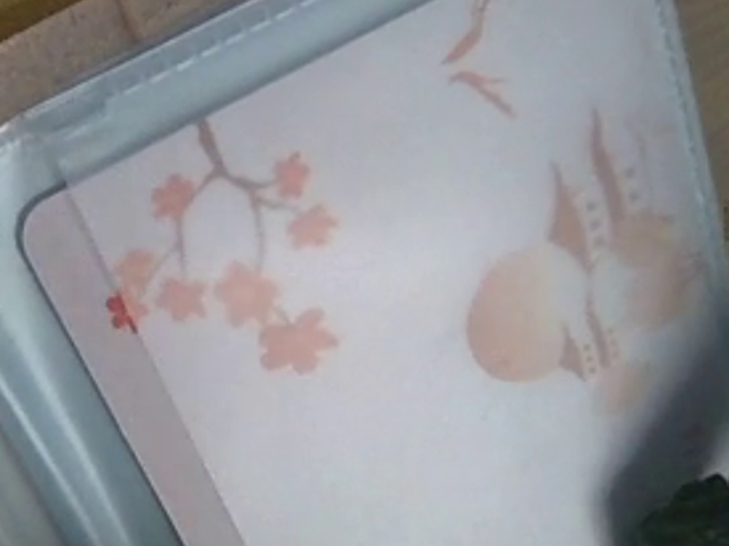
The surface at (375, 414) sits 90 millimetres from the camera.
Along the camera's viewing axis, the surface at (274, 131) is 80 millimetres out.
Measured from the camera, the surface at (131, 184) is 75 millimetres away.
